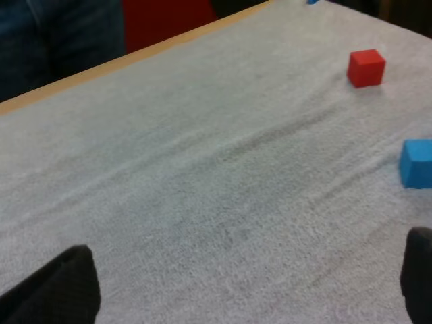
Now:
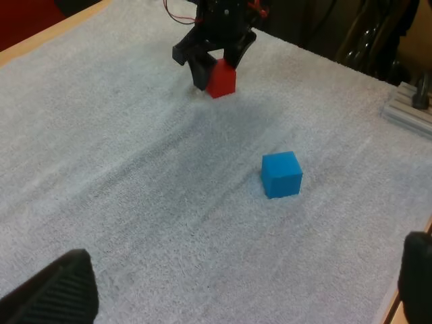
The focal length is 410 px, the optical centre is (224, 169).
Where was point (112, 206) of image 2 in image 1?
[238, 171]
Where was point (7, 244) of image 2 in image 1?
[143, 186]
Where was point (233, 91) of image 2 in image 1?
[379, 83]
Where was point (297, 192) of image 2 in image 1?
out of view
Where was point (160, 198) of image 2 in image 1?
[285, 170]
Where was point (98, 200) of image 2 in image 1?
[226, 163]
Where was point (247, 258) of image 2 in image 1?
[371, 241]
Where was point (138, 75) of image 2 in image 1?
[281, 65]
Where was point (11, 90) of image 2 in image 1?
[168, 69]
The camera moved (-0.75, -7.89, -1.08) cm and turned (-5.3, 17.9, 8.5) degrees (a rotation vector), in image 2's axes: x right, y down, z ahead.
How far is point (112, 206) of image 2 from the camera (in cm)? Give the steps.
Match in image 1: (238, 171)
Lens distortion: small
Corrected for the turn = (238, 171) rotated by (5.3, -17.9, -8.5) degrees = (104, 140)
Parallax in y = 140 - 206 = -66 px
Pixels from centre = 140 - 169 = -29 px
Depth = (focal length * move down - pixels from centre * move ahead) / parallax = (410 * (-7.89) - (-29) * (-1.08)) / (-66) = (-3234.9 - 31.32) / (-66) = -3266.22 / (-66) = 49.5 cm
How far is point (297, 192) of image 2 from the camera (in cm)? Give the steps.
Match in image 1: out of view, so can't triangulate
Depth ≈ 51.4 cm
